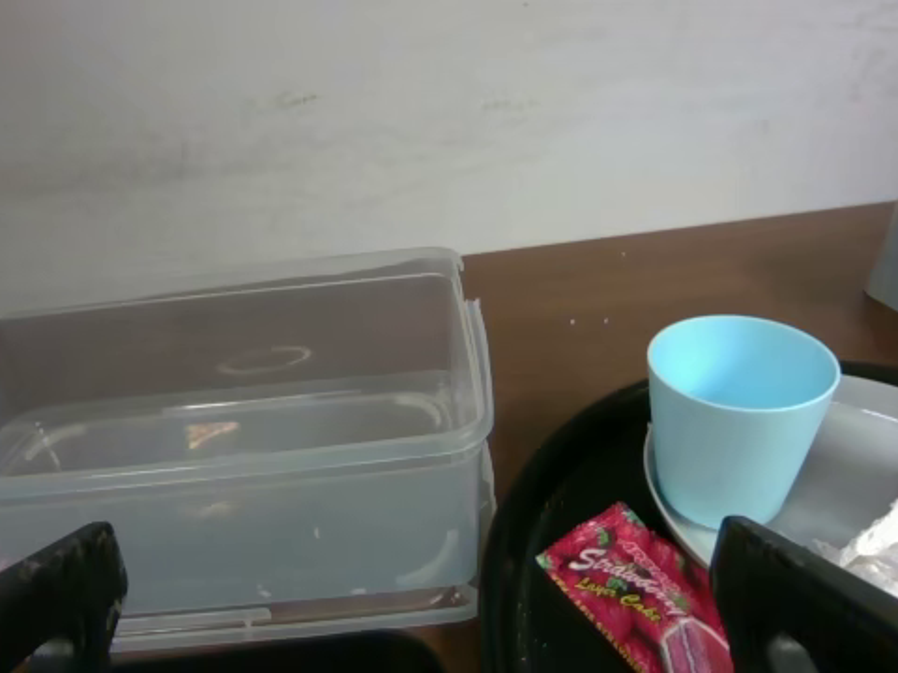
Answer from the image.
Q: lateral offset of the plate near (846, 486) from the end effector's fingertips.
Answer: Approximately 217mm right.
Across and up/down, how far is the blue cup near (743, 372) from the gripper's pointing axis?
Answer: You'd move 156mm right and 72mm down.
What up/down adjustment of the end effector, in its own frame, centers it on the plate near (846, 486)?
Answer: Shift 132mm down.
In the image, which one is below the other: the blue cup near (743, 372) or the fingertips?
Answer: The fingertips appear below the blue cup near (743, 372) in the image.
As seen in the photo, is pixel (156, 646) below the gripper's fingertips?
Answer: Yes.
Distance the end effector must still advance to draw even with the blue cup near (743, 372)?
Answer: 186mm from the fingertips.
